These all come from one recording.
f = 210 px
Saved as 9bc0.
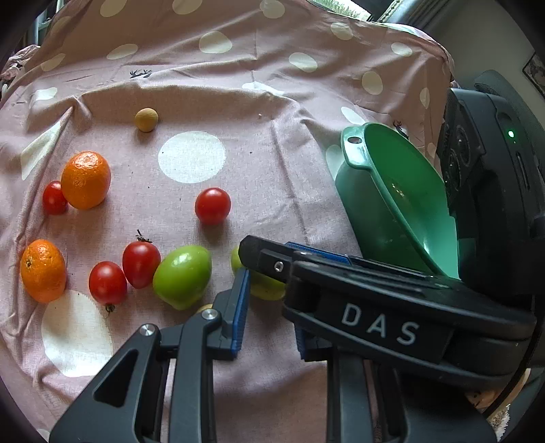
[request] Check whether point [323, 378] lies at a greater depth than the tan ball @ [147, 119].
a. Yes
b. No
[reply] b. No
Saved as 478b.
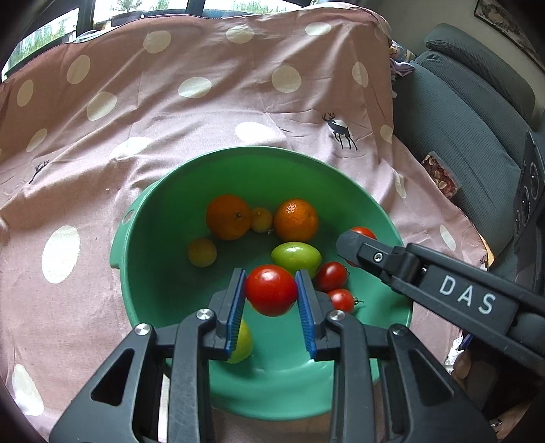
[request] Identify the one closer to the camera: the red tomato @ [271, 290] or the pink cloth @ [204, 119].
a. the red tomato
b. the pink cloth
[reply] a. the red tomato
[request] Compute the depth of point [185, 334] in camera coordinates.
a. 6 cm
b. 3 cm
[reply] a. 6 cm
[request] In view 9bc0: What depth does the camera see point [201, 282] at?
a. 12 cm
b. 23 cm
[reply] a. 12 cm
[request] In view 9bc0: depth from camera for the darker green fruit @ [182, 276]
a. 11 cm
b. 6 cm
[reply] a. 11 cm
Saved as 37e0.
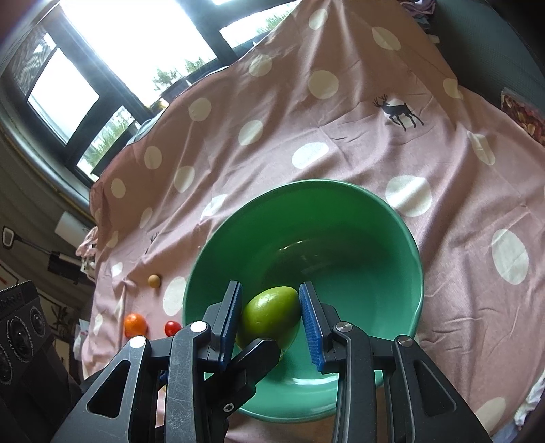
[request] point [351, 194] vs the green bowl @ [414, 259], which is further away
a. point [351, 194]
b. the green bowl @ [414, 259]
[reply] a. point [351, 194]
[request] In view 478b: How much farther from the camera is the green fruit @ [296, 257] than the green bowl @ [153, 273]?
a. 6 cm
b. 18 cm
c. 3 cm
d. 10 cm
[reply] a. 6 cm
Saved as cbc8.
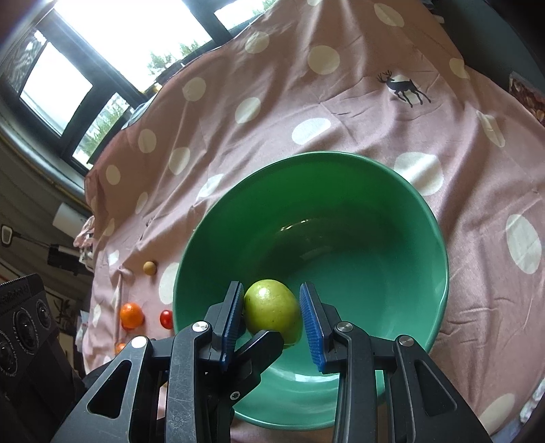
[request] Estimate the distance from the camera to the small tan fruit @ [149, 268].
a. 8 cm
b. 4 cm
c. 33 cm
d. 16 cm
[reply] c. 33 cm
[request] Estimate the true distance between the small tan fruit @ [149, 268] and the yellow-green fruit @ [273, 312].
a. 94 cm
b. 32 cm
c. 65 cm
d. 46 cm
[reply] b. 32 cm
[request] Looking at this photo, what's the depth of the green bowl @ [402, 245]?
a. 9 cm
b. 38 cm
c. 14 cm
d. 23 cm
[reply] c. 14 cm
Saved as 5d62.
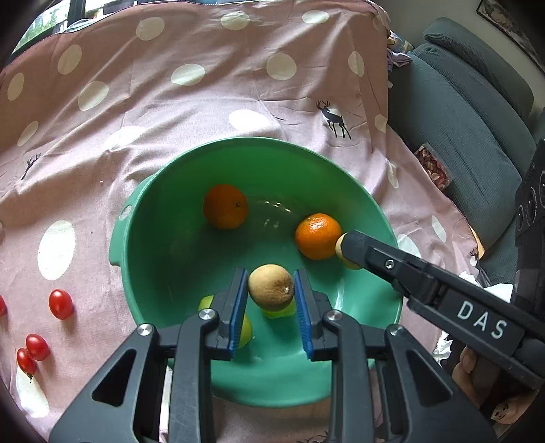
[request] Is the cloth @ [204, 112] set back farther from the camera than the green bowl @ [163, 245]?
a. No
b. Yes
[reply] b. Yes
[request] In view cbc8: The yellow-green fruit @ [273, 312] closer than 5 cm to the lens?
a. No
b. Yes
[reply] a. No
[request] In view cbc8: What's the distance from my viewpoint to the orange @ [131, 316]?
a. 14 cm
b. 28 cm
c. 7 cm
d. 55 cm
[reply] b. 28 cm
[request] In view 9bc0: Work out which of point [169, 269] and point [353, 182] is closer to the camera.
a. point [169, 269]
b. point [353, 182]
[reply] a. point [169, 269]
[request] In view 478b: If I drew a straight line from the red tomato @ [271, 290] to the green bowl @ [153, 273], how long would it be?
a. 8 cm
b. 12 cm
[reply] a. 8 cm
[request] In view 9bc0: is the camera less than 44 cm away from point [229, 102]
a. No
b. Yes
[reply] b. Yes
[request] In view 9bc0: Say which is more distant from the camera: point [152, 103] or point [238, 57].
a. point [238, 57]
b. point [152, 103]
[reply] a. point [238, 57]
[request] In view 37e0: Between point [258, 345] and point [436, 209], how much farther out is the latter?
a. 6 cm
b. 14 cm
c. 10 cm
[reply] c. 10 cm
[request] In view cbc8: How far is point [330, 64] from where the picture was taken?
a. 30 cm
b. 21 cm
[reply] a. 30 cm
